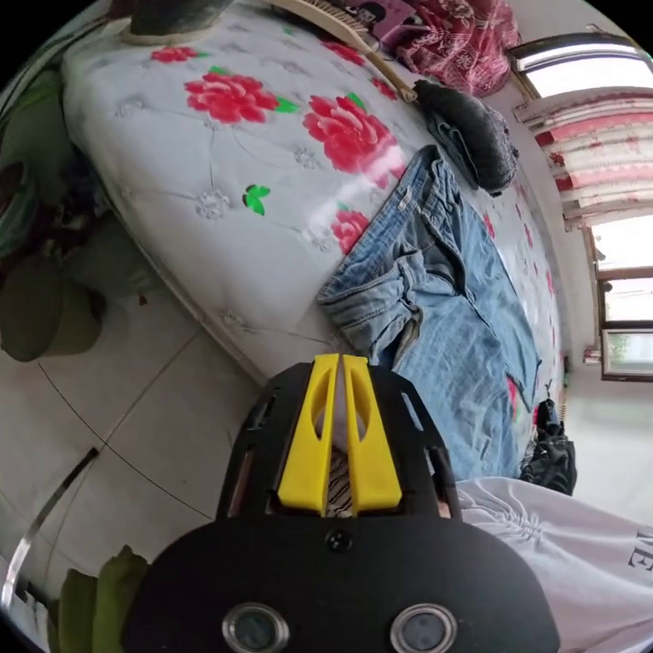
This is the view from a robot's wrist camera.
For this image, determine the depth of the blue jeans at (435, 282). approx. 0.309 meters
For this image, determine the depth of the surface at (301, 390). approx. 0.095 meters
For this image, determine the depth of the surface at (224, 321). approx. 0.213 meters
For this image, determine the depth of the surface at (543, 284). approx. 0.948 meters
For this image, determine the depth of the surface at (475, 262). approx. 0.436 meters
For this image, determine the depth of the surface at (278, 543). approx. 0.040 meters
